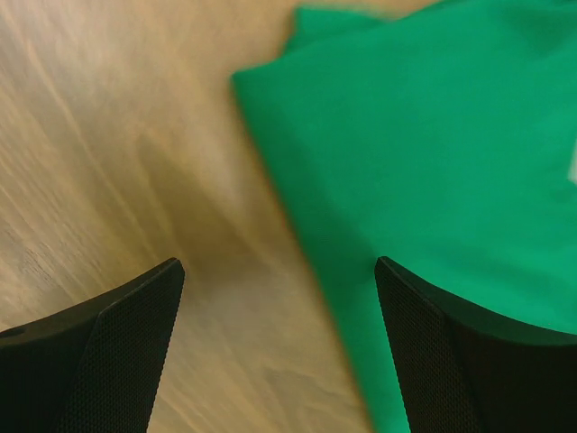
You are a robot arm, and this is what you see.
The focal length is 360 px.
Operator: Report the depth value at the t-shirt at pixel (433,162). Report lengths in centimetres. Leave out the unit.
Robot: 18.8
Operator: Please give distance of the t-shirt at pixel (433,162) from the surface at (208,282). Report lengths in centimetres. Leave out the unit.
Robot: 13.2
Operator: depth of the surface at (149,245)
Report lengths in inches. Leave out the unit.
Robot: 6.5
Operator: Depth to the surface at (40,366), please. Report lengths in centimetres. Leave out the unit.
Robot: 6.7
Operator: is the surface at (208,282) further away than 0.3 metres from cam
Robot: no
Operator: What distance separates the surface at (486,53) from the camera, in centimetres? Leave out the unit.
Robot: 17.9
